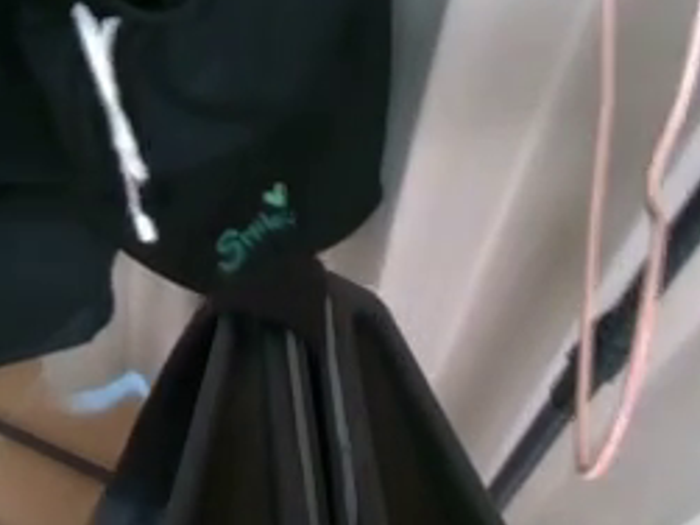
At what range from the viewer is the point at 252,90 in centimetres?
58.4

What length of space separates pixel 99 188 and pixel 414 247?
0.387m

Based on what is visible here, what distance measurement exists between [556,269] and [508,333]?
12.3 centimetres

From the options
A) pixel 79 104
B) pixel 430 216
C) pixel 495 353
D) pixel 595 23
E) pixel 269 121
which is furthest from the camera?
pixel 495 353

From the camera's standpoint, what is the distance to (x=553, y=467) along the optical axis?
3.780 feet

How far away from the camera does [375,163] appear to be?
2.695 ft

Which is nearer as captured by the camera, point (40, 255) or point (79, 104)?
point (79, 104)

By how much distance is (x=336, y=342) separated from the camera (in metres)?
0.105

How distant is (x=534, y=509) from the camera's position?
4.105 feet

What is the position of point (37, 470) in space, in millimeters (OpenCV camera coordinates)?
(-468, 312, 1296)

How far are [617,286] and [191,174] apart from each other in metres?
0.393

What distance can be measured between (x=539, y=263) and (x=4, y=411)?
0.876 metres

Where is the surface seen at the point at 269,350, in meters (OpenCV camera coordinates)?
(-0.009, 0.010, 0.103)

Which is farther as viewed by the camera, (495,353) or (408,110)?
(495,353)

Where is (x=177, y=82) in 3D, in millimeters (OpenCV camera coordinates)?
(-107, -109, 558)

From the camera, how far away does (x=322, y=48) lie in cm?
58.9

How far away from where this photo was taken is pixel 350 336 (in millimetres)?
108

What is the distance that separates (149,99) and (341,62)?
0.209 m

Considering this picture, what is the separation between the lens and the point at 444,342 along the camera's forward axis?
1.051m

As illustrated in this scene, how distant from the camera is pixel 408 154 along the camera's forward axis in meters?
0.786

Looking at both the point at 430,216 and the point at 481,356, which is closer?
the point at 430,216

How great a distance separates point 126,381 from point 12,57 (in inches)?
36.83

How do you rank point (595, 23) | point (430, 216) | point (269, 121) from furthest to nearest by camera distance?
point (430, 216) > point (595, 23) > point (269, 121)
